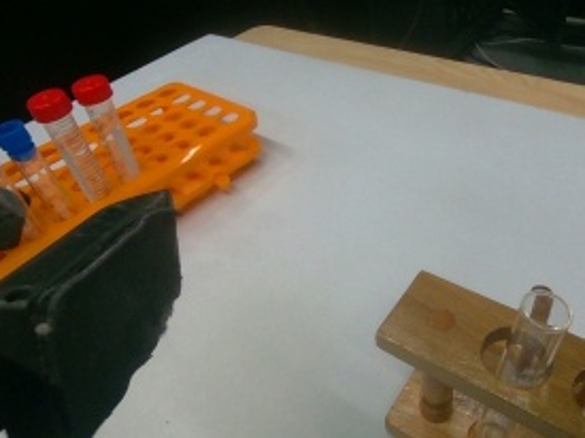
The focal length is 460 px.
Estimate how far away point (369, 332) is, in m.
0.263
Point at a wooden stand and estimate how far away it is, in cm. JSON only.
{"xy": [443, 328], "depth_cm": 16.5}
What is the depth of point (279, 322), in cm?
27.5
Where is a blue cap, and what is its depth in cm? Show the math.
Position in the image: (11, 137)
Edges: (4, 124), (26, 160)
Size in the image = √((26 − 4)² + (160 − 124)²) = 42 px
Physical size ≈ 2.3 cm
Depth = focal length × physical size ÷ size in the image = 460 × 2.3 ÷ 42 = 25.2 cm
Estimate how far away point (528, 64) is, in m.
1.790
